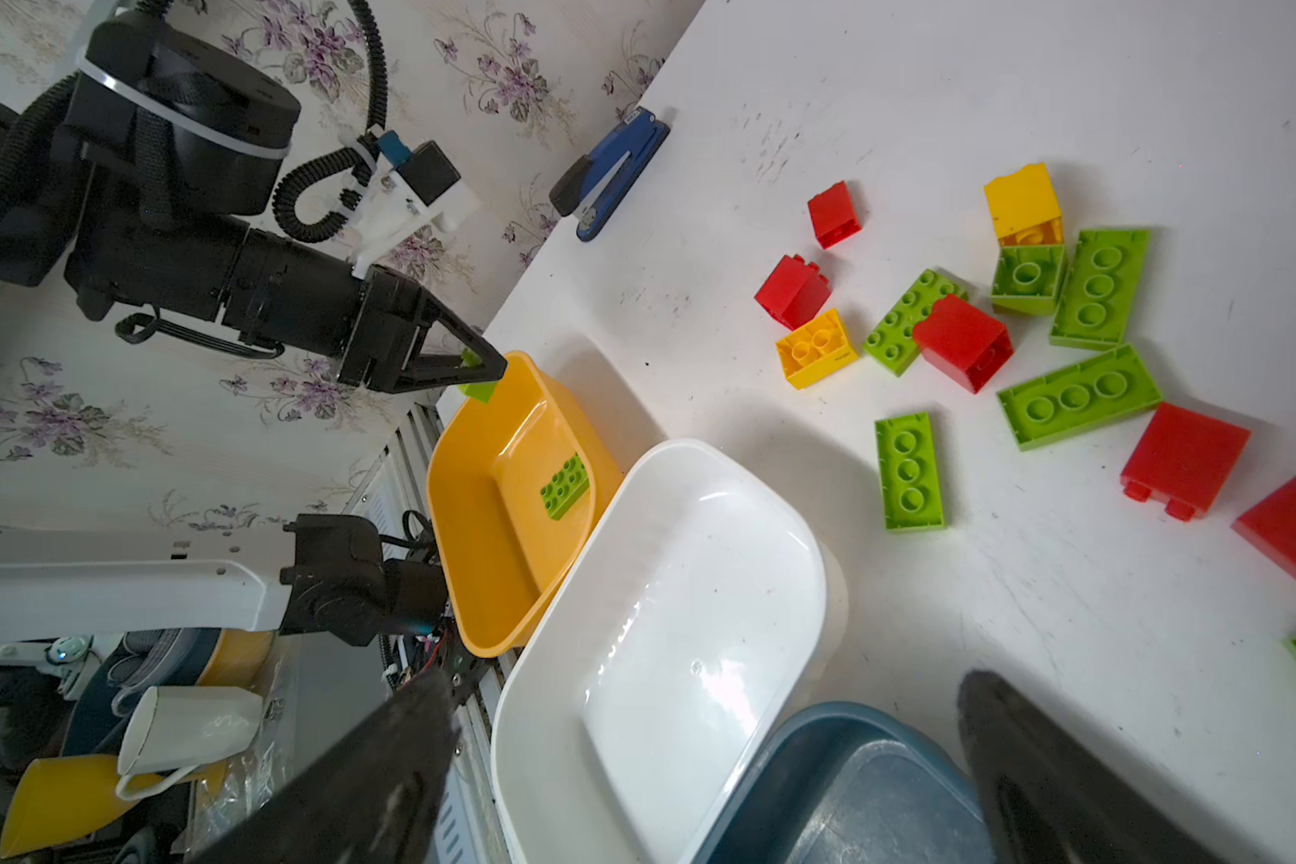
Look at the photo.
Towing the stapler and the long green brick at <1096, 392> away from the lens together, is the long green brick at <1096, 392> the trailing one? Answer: yes
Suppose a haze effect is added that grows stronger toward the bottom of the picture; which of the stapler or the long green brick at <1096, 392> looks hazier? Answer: the long green brick
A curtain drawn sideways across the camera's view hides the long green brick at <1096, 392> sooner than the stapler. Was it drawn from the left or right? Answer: right
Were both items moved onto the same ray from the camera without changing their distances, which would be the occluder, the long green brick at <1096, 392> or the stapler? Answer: the long green brick
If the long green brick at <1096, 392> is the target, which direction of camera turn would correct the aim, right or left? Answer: right
